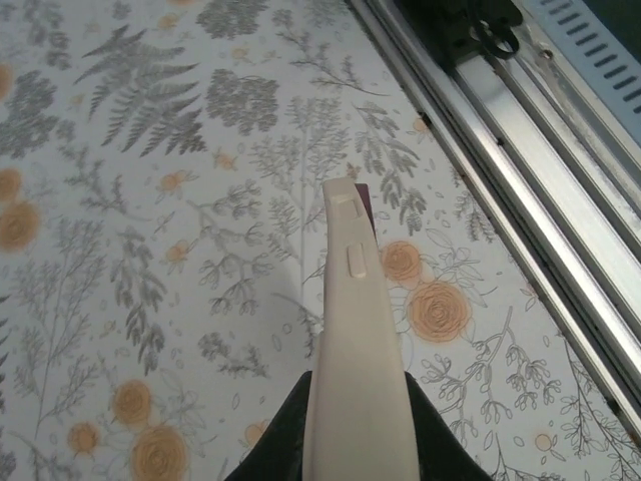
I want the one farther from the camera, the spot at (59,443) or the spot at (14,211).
the spot at (14,211)
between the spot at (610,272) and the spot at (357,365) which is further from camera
the spot at (610,272)
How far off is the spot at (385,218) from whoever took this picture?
about 30.0 cm
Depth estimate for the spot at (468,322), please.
about 27.1 cm
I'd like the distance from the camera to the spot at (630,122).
about 28.1 cm
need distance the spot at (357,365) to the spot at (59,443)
about 31.0 cm
